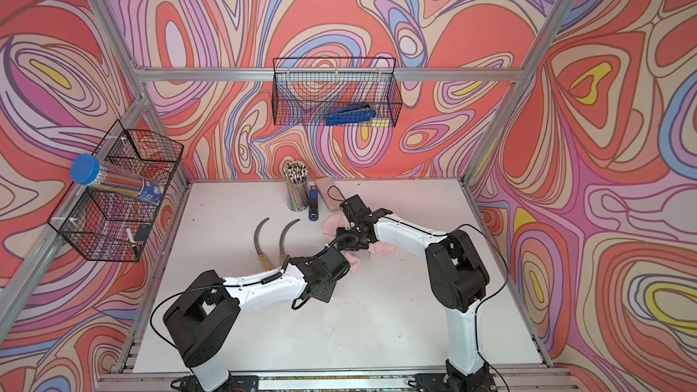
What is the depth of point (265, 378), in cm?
78.3
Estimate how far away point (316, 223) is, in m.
1.101
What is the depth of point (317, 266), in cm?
68.9
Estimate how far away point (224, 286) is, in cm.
48.7
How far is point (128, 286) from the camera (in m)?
0.906
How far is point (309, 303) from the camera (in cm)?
76.2
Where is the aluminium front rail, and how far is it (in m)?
(155, 391), 0.760 m
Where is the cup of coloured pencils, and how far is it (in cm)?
(298, 198), 107.6 cm
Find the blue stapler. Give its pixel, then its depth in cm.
(313, 191), 115.2 cm
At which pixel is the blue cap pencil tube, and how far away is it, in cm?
(125, 182), 70.6 cm
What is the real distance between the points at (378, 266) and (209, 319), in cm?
65.0
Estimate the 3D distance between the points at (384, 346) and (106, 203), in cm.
79.6
